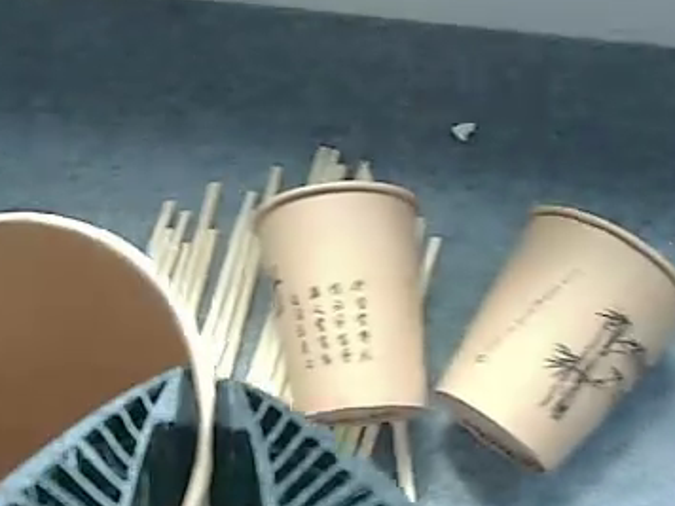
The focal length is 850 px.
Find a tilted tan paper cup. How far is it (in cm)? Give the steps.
Location: (567, 336)
Edge pixels: (483, 297), (636, 382)
Size in the image = sqrt((636 - 483)^2 + (382 - 297)^2) = 175 px
Real size ≈ 6.4 cm
Depth = focal length * real size / size in the image = 850 * 6.4 / 175 = 31.1 cm
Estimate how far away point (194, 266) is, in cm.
41.1
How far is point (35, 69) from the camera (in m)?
0.486
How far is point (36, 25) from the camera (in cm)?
50.1
